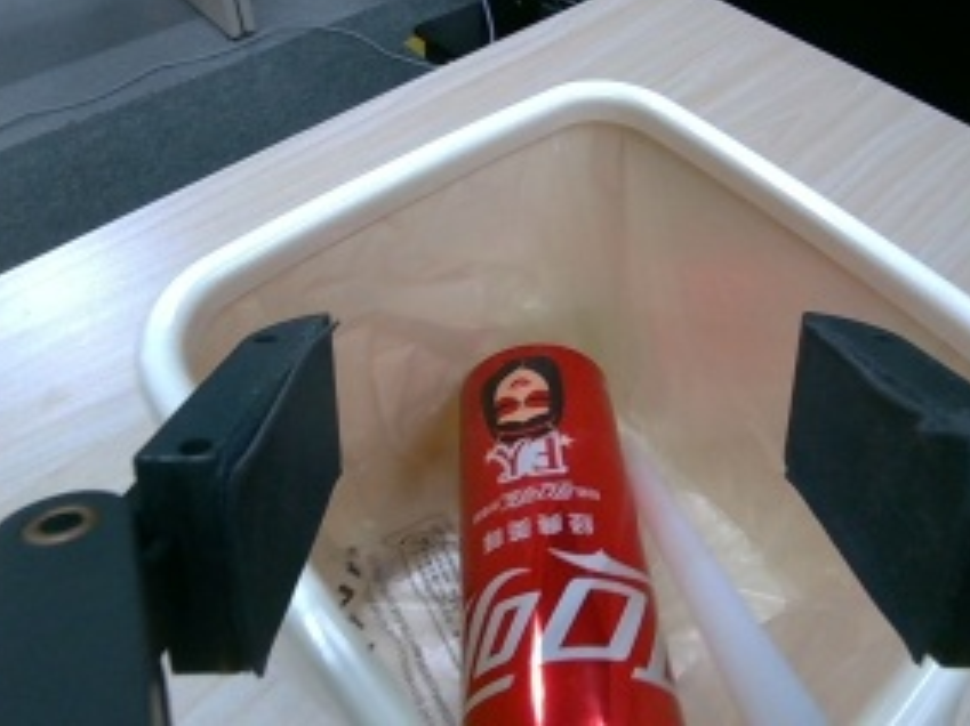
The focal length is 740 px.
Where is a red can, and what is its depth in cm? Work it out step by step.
Location: (550, 556)
Endpoints: (460, 537), (638, 533)
Size in the image = √((638 − 460)² + (537 − 533)²) = 178 px
True size ≈ 5.2 cm
Depth = focal length × true size ÷ size in the image = 740 × 5.2 ÷ 178 = 21.6 cm
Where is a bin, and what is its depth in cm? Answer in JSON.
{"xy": [742, 162], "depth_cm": 19.8}
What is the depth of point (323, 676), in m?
0.117
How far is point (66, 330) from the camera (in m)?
0.336
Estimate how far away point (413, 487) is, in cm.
27.2
